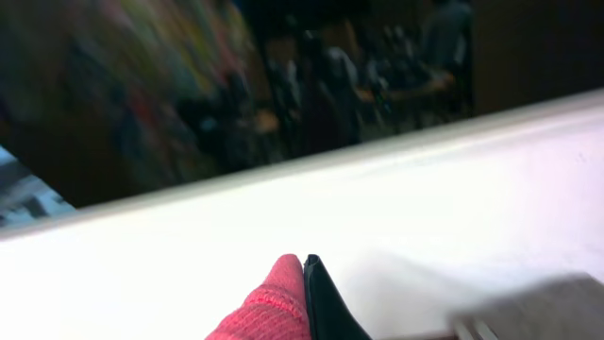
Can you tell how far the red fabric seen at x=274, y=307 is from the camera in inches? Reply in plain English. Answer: In camera coordinates, the red fabric seen at x=274, y=307 has a depth of 2.5 in.
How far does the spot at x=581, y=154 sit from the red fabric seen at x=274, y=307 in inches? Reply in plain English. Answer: The distance from the red fabric seen at x=274, y=307 to the spot at x=581, y=154 is 21.8 in.
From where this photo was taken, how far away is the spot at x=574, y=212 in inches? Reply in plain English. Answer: The spot at x=574, y=212 is at a depth of 18.4 in.
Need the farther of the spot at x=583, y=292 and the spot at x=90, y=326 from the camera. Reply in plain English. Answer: Given the spot at x=583, y=292 and the spot at x=90, y=326, the farther one from the lens is the spot at x=90, y=326.
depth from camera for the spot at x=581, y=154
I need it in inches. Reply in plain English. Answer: In camera coordinates, the spot at x=581, y=154 has a depth of 17.1 in.
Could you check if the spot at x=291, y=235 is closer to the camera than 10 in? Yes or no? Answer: No.
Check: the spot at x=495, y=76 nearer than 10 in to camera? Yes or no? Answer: No.
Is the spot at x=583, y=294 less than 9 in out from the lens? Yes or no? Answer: No.
